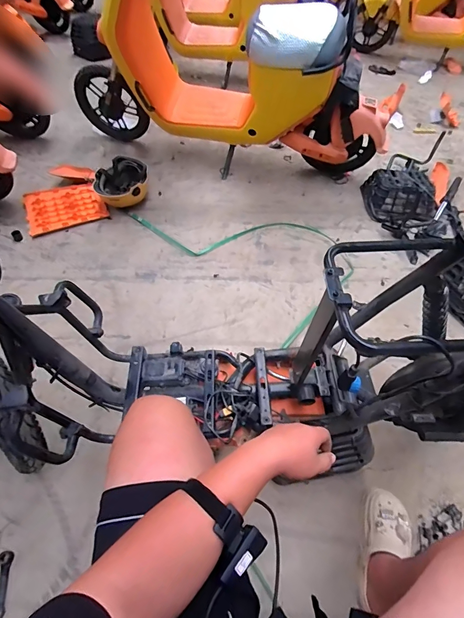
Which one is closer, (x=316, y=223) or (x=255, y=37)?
(x=255, y=37)

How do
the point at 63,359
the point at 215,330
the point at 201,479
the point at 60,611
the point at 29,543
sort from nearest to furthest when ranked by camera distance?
1. the point at 60,611
2. the point at 201,479
3. the point at 63,359
4. the point at 29,543
5. the point at 215,330

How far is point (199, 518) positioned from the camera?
1.334 feet

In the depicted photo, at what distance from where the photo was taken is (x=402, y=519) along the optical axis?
2.829ft

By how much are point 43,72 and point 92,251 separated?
130.8 cm

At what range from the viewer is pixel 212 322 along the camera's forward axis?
4.168 feet

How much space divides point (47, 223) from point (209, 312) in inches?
33.13

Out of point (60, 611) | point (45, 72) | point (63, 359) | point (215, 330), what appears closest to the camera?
point (60, 611)

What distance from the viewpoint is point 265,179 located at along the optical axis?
1.896 m

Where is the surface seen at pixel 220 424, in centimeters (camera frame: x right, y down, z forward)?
(-2.8, 27.2, 83.3)

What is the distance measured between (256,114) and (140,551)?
170.3 cm

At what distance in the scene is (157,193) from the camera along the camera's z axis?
5.557ft

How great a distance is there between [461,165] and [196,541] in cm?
240.9

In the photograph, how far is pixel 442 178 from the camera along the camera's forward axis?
5.962 ft

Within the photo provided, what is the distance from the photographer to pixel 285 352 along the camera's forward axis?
88.6 centimetres

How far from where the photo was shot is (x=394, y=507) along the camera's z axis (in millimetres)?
877

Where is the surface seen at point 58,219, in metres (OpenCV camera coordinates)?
(-0.766, -0.396, 1.563)

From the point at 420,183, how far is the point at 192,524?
5.968ft

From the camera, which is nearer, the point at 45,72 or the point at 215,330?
the point at 215,330

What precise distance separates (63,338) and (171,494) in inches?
36.31

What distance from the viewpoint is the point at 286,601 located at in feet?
2.617

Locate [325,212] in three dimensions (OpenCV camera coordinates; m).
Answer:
(0.446, -0.463, 1.697)

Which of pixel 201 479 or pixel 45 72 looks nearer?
pixel 201 479
